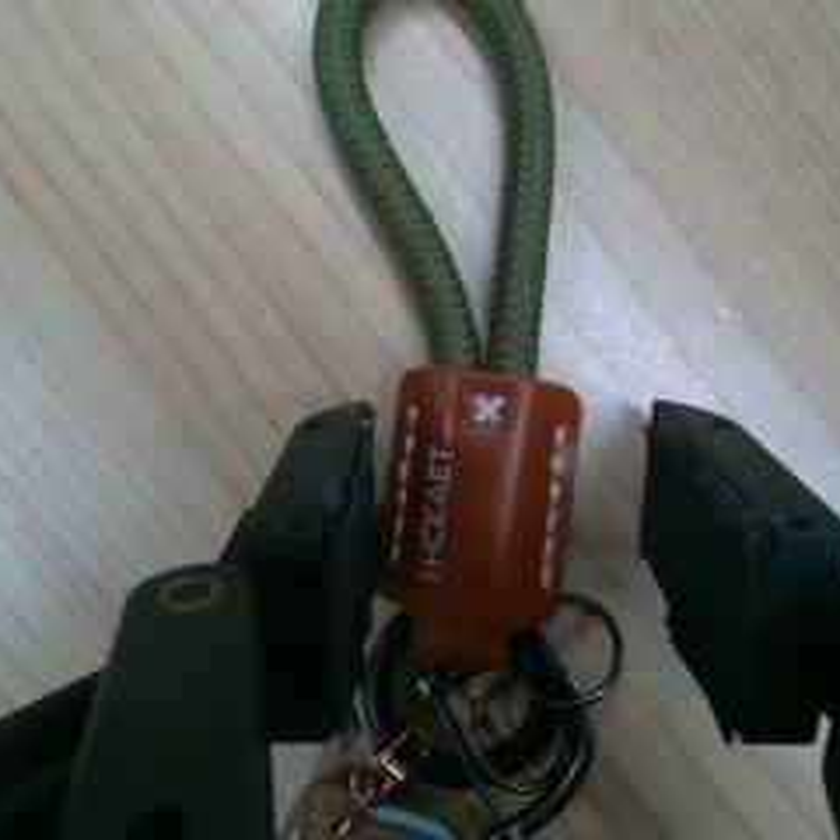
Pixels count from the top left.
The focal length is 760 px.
(1) How wide is the orange tag where the fingers would close on it?
Solution: Approx. 1.0 inches
(2) Distance of the orange tag from the lens?
Solution: Approx. 3.9 inches
(3) How long is the orange tag in reality?
Solution: Approx. 1.5 inches
